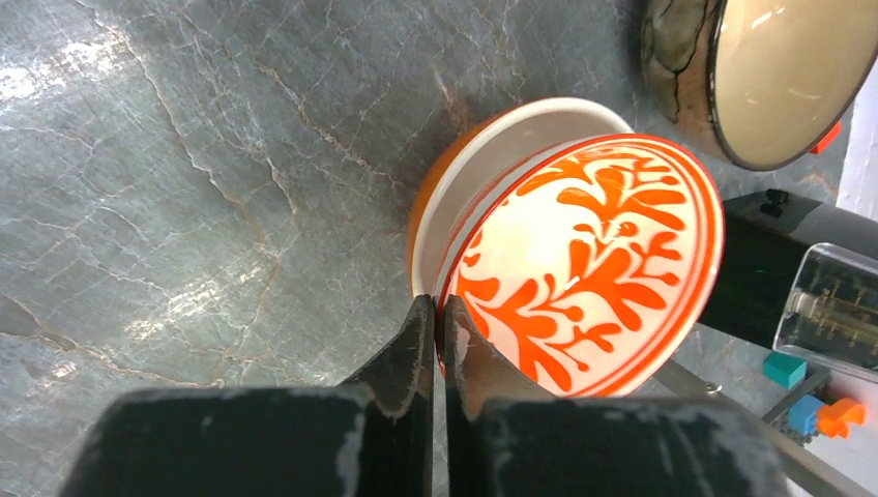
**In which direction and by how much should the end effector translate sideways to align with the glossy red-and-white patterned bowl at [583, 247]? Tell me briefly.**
My estimate is 6 cm to the right.

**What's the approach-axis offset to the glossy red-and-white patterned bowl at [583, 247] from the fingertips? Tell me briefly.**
I'd say 4 cm.

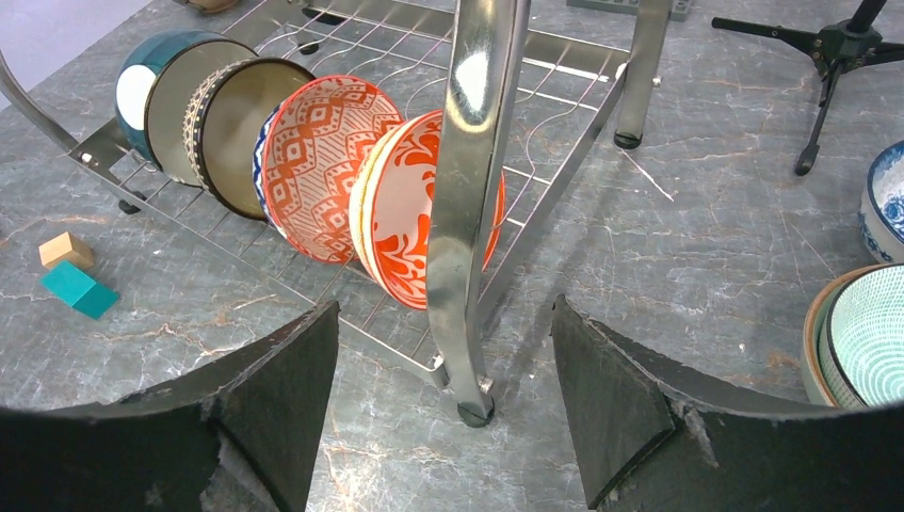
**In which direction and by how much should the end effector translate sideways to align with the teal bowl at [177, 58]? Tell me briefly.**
My estimate is 17 cm to the left.

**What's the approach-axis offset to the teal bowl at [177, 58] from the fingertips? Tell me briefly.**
I'd say 20 cm.

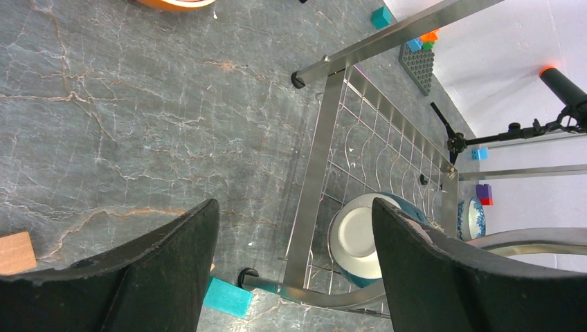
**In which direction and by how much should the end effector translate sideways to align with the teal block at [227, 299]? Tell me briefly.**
My estimate is 6 cm to the left.

